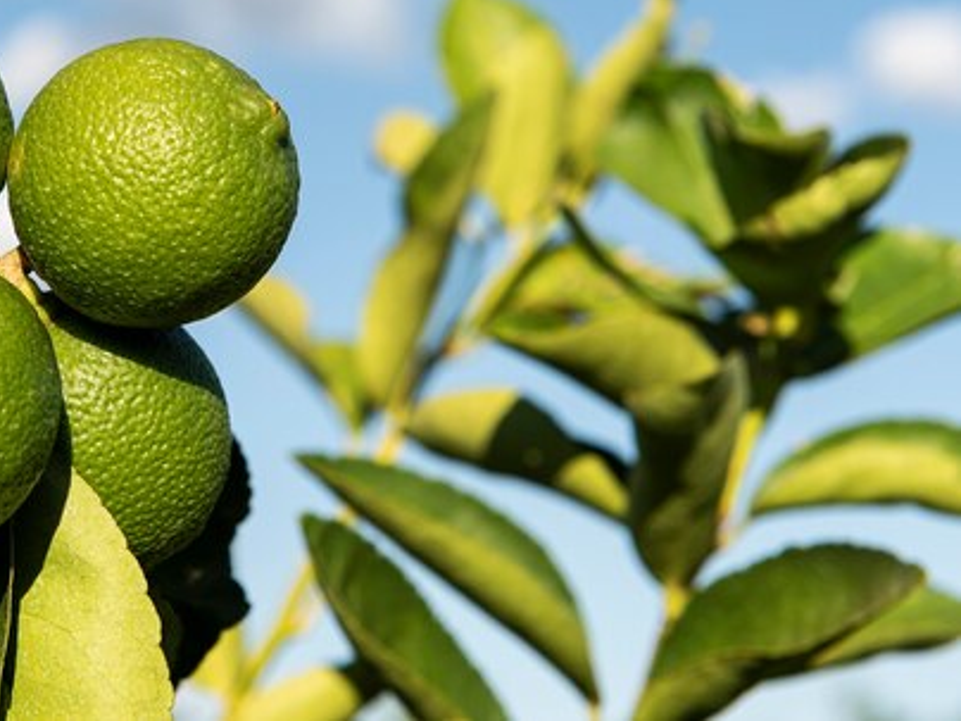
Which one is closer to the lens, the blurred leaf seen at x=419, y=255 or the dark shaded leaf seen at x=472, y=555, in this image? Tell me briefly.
Closer: the dark shaded leaf

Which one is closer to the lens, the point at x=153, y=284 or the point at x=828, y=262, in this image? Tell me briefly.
Closer: the point at x=153, y=284

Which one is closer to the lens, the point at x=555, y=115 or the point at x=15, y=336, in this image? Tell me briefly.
Closer: the point at x=15, y=336

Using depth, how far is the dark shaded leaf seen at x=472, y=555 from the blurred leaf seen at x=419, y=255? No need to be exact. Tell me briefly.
Looks like 13 cm.

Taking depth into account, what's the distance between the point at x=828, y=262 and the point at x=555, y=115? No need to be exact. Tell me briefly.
Estimated: 13 cm.

